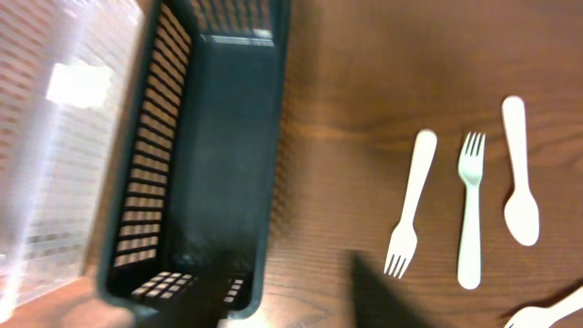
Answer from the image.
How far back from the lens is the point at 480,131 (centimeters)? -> 32.4 centimeters
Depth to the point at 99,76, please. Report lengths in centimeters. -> 28.9 centimeters
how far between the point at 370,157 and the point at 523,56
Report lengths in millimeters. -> 217 millimeters
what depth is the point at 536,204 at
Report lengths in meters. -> 0.311 meters
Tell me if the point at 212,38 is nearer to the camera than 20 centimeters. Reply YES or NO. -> NO
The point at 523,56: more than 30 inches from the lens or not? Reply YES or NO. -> NO
